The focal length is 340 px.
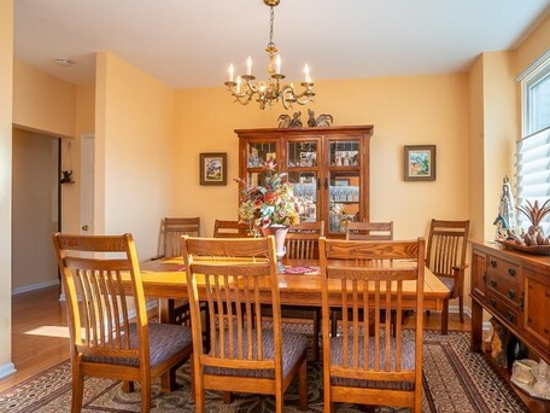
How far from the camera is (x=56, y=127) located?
13.9ft

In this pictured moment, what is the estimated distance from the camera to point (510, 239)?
1.90 meters

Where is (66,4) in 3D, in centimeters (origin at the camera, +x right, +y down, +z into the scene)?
(-149, -147, 266)

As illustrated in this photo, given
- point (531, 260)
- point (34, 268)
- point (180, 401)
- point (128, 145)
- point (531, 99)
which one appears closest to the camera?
point (531, 260)

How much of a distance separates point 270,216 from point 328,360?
3.02 ft

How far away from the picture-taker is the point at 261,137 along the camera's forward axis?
377 cm

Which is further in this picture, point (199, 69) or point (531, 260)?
point (199, 69)

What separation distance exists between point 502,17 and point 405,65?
1.05 metres

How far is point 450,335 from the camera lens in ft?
9.29

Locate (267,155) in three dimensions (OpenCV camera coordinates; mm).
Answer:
(-65, -572, 3817)

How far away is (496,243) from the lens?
2.22 m

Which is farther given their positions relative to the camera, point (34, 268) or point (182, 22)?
point (34, 268)

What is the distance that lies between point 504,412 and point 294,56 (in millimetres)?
3233

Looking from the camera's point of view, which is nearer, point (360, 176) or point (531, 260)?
point (531, 260)

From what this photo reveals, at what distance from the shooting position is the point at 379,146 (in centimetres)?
378

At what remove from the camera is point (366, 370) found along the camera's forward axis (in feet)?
4.51

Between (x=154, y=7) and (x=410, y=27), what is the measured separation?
199 centimetres

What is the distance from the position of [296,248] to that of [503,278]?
58.8 inches

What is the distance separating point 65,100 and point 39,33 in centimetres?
133

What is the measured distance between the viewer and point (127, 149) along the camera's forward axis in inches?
147

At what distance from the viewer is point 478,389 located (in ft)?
6.52

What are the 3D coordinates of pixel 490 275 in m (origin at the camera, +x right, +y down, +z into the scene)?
(1.45, 0.46, 2.12)

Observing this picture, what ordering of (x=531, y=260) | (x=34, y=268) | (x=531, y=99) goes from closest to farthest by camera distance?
(x=531, y=260) < (x=531, y=99) < (x=34, y=268)
